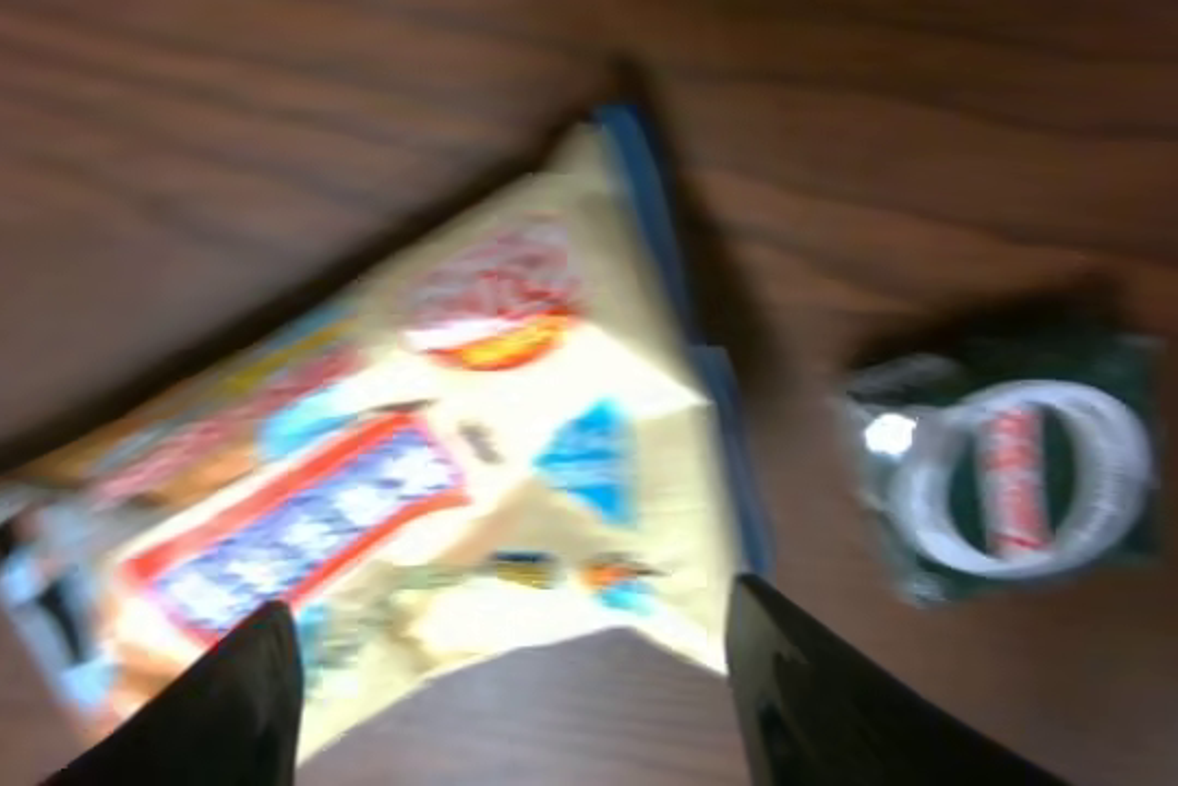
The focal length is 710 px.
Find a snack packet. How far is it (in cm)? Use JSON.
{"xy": [1000, 405], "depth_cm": 16.9}
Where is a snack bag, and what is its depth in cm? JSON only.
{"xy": [446, 470], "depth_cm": 17.0}
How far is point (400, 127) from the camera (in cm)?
17.6
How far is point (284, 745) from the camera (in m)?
0.085
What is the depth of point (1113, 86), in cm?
16.4
